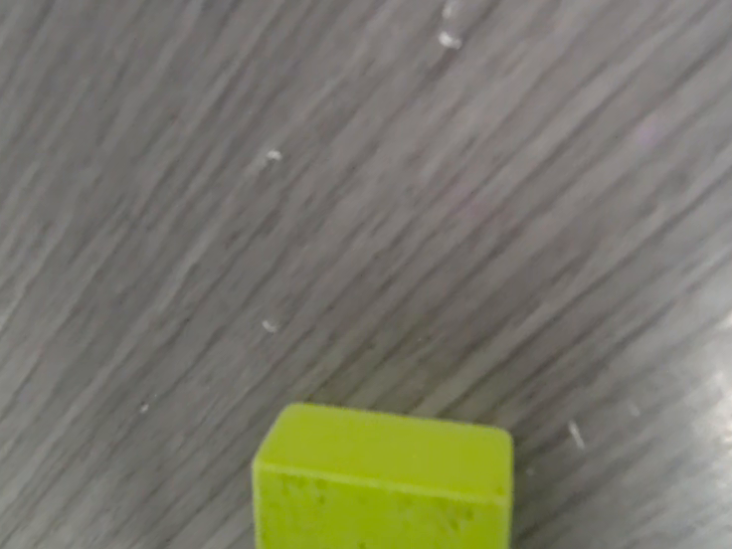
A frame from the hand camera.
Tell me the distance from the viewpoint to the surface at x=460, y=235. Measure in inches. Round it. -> about 3 in
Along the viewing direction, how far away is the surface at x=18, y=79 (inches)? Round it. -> about 3 in
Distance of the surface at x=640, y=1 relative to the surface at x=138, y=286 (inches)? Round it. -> about 3 in
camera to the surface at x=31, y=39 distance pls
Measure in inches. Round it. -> about 3 in
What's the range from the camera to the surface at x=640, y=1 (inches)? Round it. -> about 3 in
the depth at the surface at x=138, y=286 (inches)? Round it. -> about 4 in
